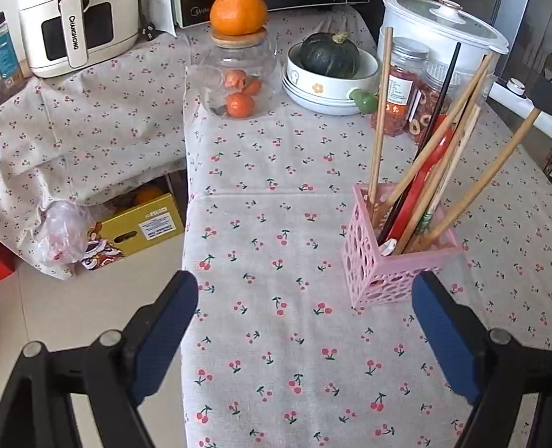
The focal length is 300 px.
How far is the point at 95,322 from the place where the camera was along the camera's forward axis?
1.851ft

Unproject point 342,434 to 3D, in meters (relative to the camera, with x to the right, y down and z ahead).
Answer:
(0.051, 0.182, 0.210)

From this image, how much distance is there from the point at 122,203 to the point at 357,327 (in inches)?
20.95

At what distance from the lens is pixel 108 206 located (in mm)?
564

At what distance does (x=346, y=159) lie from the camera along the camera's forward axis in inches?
15.76

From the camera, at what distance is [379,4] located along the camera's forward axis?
588 millimetres

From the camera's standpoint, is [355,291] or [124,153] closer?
[355,291]

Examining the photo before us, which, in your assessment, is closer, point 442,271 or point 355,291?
point 355,291

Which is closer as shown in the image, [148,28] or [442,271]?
[442,271]

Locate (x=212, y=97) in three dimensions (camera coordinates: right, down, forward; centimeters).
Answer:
(-10.0, -19.1, 42.8)

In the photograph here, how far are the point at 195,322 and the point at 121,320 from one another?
41.1 cm

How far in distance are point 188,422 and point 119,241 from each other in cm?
49.3

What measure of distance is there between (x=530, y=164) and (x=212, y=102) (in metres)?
0.578

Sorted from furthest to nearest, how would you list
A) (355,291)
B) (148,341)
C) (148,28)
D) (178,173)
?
1. (178,173)
2. (148,28)
3. (355,291)
4. (148,341)

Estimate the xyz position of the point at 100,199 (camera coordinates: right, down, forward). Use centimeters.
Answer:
(-35.1, -4.0, 53.1)

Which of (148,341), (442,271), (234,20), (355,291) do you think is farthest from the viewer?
(234,20)

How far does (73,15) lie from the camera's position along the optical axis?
0.285 meters

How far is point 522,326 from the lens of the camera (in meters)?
0.249

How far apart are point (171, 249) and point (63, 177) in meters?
0.300

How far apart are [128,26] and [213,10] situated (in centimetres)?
20.1

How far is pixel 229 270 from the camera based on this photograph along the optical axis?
307 millimetres

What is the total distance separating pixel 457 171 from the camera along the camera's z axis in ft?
1.294

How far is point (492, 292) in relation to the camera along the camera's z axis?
0.280 metres
